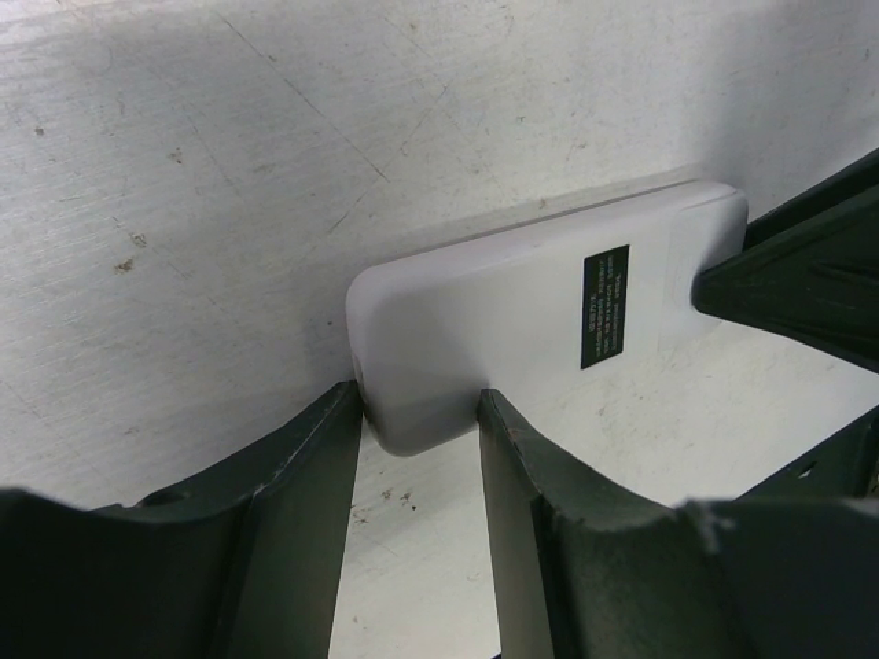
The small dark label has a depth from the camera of 0.152 m.
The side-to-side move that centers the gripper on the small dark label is 0.052 m right.
